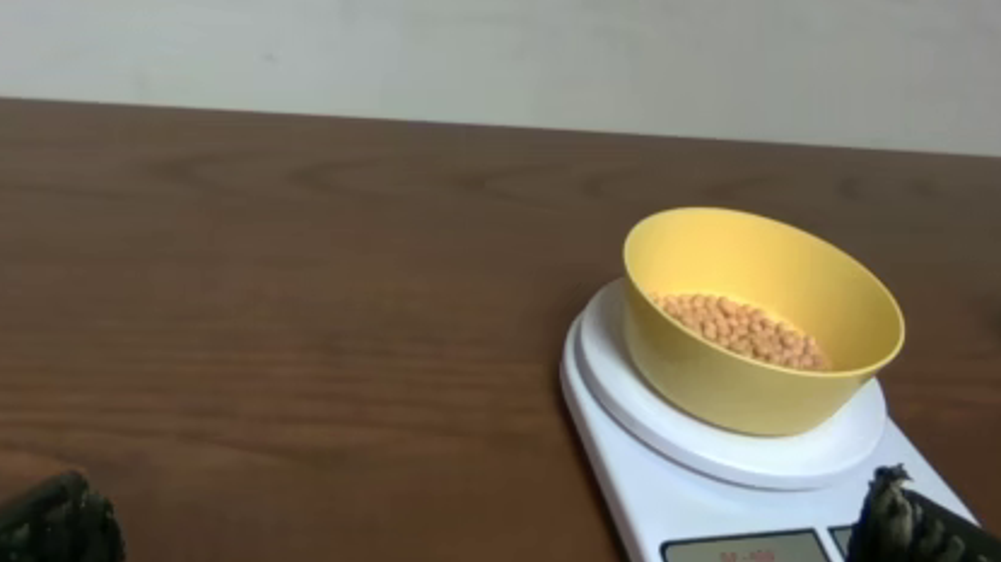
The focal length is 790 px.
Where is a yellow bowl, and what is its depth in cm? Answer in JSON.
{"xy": [717, 252], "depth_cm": 38.4}
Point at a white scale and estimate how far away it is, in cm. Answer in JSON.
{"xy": [734, 505], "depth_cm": 30.2}
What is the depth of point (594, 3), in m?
0.607
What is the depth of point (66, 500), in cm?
8.5
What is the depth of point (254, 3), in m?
0.547
